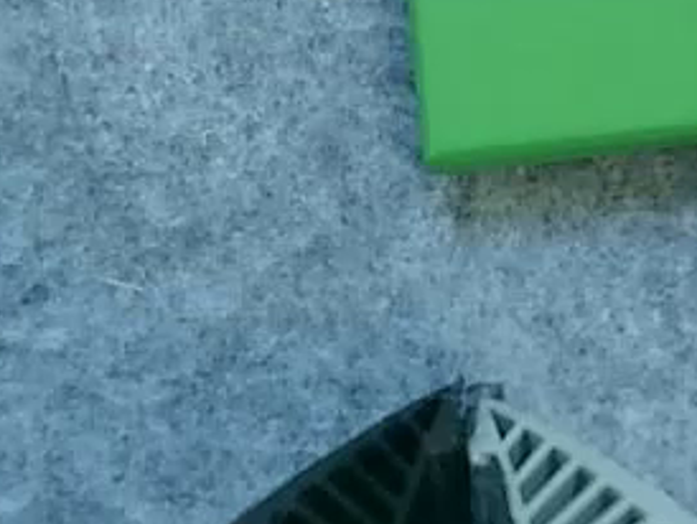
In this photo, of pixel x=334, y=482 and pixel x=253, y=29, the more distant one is pixel x=253, y=29.
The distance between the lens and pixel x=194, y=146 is 14.1 cm.
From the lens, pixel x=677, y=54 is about 11.8 cm away.
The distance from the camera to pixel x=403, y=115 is 13.5 cm.
